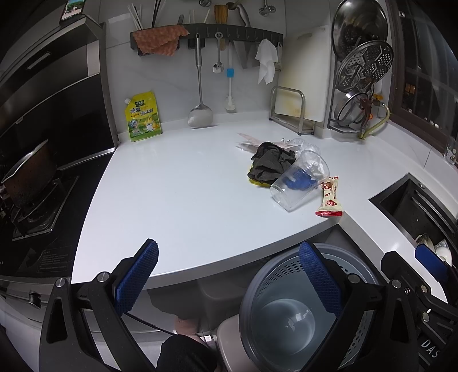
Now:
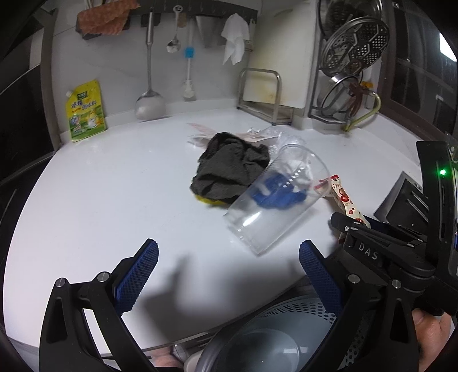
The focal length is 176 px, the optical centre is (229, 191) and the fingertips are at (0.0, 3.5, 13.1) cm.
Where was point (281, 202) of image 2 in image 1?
[302, 185]
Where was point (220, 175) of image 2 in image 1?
[267, 167]
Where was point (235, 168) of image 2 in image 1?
[275, 163]
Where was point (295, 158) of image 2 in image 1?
[311, 159]
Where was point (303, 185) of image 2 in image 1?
[317, 176]
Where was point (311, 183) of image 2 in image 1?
[322, 175]
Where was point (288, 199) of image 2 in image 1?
[307, 184]
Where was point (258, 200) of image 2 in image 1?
[288, 184]
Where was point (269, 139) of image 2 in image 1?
[295, 147]
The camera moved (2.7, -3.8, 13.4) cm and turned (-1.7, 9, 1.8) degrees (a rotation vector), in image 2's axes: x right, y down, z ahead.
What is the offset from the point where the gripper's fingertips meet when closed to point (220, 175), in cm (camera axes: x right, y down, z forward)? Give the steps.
Match in image 1: (267, 167)
Lens distortion: too large to triangulate
Depth ≈ 17.9 cm
Right of the camera = (x - centre x) · depth / focal length = (220 - 229) · 17.9 / 176 = -0.9 cm
Down from the camera = (y - centre y) · depth / focal length = (175 - 191) · 17.9 / 176 = -1.6 cm
Offset = (right, down, depth) - fingertips = (-0.9, -1.6, 17.9) - (0.0, 3.5, 13.1) = (-0.9, -5.1, 4.8) cm
If I closed now, would that point be between the fingertips? no
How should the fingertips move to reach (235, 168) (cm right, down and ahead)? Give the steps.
Match in image 1: (275, 163)
Lens distortion: too large to triangulate
Depth ≈ 19.0 cm
Right of the camera = (x - centre x) · depth / focal length = (235 - 229) · 19.0 / 176 = 0.6 cm
Down from the camera = (y - centre y) · depth / focal length = (168 - 191) · 19.0 / 176 = -2.5 cm
Offset = (right, down, depth) - fingertips = (0.6, -2.5, 19.0) - (0.0, 3.5, 13.1) = (0.6, -6.0, 5.9) cm
If I closed now, would that point be between the fingertips? no
